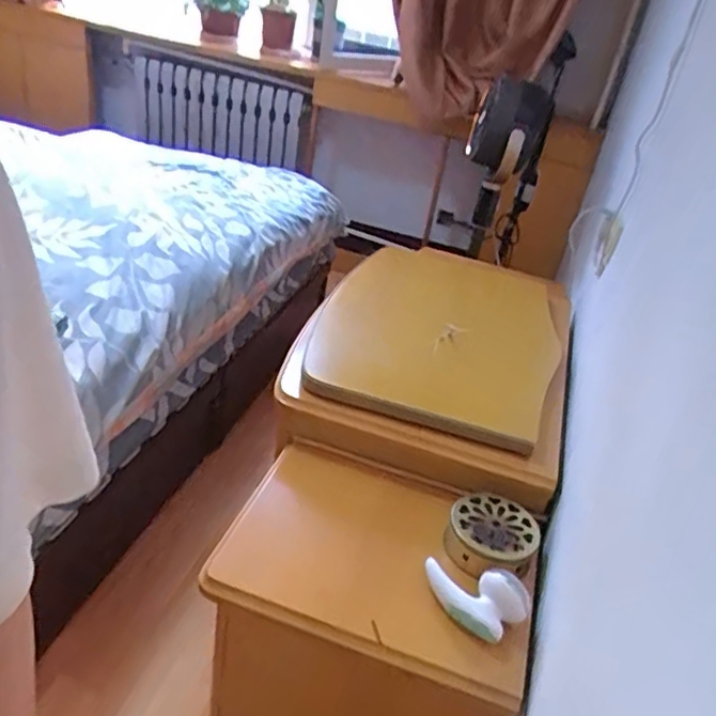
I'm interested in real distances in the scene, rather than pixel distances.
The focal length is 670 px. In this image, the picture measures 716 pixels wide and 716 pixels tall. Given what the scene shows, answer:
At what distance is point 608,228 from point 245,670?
1.187m

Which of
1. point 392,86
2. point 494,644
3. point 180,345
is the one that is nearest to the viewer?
point 494,644

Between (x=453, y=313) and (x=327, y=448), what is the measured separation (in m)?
0.497

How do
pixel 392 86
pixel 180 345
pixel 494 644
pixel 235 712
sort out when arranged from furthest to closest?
pixel 392 86
pixel 180 345
pixel 235 712
pixel 494 644

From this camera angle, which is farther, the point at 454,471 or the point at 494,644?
the point at 454,471

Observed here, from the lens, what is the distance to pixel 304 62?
2471 mm

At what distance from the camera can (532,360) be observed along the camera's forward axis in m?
1.364

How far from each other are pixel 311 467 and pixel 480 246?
5.241ft

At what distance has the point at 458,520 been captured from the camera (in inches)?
41.43

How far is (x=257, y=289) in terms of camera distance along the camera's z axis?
1785 mm

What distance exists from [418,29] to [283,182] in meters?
0.615

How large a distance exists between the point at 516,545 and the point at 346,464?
0.332 metres

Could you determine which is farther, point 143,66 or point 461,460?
point 143,66

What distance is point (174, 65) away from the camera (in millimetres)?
2536

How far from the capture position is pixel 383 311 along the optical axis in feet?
5.200

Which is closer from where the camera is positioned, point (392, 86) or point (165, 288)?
point (165, 288)

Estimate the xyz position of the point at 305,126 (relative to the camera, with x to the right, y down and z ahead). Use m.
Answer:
(-0.197, -0.862, 2.490)

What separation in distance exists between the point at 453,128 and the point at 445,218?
0.637 meters

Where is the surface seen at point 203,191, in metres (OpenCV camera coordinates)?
(-0.439, -0.473, 1.903)

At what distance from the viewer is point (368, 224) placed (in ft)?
9.106

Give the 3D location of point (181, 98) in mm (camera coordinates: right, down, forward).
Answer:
(-683, -1000, 2582)

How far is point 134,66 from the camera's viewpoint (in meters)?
2.544

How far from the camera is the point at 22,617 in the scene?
34.3 centimetres
